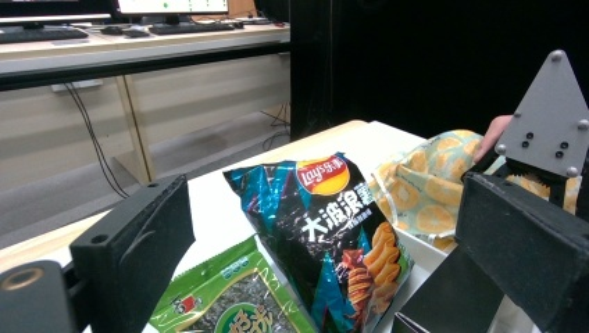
camera depth of pixel x=99, y=189: 1.51 metres
pixel x=196, y=207 distance to camera: 0.48 metres
foreground pick, pixel x=442, y=113 vs pixel x=10, y=82: Pixel x=10, y=82
